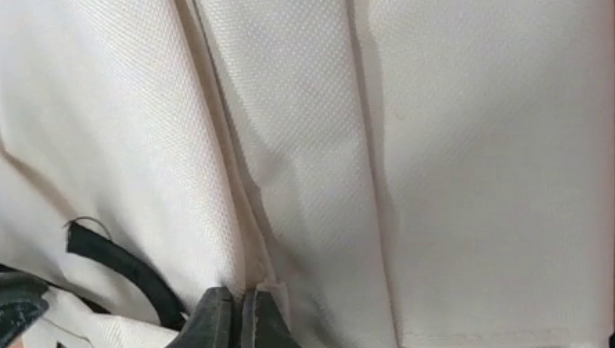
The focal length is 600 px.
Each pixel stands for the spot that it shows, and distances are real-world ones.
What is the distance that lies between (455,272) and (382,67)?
5.6 cm

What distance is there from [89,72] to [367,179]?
0.080 m

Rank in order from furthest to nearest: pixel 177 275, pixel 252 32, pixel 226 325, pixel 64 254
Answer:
pixel 64 254 → pixel 177 275 → pixel 252 32 → pixel 226 325

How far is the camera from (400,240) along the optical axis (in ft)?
0.516

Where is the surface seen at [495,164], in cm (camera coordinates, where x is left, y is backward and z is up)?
(-4.4, -14.7, 0.2)

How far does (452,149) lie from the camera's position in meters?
0.148

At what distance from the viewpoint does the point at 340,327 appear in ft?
0.530

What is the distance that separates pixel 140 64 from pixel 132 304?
3.13 inches

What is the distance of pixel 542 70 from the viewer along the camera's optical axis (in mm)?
139

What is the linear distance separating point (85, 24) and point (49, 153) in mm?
64

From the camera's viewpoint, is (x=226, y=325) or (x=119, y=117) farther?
(x=119, y=117)

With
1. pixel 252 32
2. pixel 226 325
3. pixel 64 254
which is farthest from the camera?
pixel 64 254

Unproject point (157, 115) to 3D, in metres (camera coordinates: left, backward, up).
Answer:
(0.036, -0.140, 0.014)

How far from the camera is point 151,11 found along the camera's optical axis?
135 mm

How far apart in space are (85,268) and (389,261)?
0.331 ft

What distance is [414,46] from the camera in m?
0.143

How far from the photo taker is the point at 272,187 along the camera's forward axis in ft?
0.488

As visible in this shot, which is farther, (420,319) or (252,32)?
(420,319)

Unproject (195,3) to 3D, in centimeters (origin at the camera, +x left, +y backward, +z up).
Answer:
(2.6, -13.7, 3.9)

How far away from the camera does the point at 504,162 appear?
0.147 meters

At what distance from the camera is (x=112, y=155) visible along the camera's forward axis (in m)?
0.167

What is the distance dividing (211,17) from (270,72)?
1.8cm
